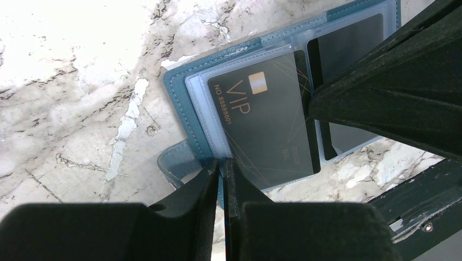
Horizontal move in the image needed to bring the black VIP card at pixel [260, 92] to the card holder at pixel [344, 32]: right.
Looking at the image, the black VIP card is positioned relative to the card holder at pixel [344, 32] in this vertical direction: down.
